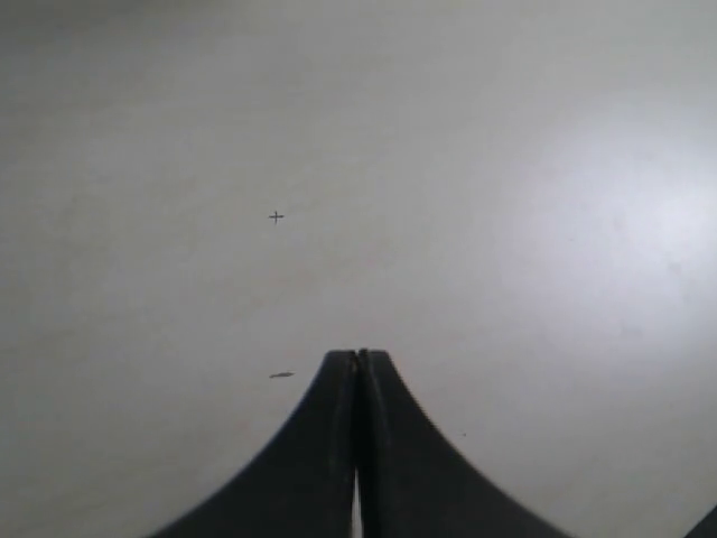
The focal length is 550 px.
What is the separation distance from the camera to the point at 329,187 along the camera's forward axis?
0.41 metres

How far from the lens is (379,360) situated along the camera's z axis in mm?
111

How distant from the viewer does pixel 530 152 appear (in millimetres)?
498

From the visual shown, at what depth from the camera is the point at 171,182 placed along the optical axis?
36.3cm

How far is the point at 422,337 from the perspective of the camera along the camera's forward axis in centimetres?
38.5

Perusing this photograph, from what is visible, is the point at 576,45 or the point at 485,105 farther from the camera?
the point at 576,45

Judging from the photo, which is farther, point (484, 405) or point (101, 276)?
point (484, 405)

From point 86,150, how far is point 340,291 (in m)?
0.18

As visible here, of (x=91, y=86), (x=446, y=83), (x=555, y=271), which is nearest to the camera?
(x=91, y=86)

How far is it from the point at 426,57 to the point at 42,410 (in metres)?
0.40

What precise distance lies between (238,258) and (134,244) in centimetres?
6.2

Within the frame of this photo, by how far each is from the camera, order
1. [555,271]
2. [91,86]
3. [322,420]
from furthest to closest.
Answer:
[555,271] > [91,86] > [322,420]

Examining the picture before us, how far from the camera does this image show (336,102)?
440mm

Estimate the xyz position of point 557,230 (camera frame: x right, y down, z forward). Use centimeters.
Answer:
(17.1, -1.2, 47.2)

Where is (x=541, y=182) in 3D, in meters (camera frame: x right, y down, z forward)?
(0.163, -0.055, 0.488)

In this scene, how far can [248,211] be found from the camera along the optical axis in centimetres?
37.5

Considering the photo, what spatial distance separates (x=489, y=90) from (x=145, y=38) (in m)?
0.30

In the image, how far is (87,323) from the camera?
0.31 metres

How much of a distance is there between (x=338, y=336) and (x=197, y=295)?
94mm

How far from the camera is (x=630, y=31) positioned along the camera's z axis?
63.5 centimetres

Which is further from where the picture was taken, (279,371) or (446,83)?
(446,83)

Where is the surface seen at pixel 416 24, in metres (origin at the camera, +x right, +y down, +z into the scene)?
(0.055, -0.202, 0.509)

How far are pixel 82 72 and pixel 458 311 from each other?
30.7cm
